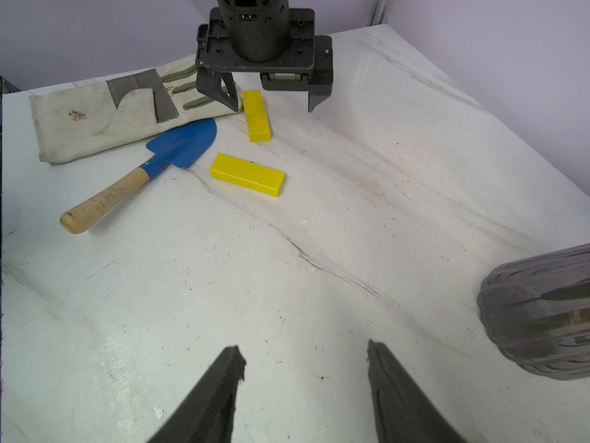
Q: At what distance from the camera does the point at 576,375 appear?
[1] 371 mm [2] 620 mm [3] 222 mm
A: 3
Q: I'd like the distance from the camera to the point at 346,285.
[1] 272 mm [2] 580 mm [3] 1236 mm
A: 1
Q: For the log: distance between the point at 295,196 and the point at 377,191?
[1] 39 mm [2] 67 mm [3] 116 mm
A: 3
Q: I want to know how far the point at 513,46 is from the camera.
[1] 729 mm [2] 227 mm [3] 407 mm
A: 3
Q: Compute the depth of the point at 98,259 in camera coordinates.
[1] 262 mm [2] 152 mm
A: 1
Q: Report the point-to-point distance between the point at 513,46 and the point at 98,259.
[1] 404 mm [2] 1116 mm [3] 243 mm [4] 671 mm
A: 4
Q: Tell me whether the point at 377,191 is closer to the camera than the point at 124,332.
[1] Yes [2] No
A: 2
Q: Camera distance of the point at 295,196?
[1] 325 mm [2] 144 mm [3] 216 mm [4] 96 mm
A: 1
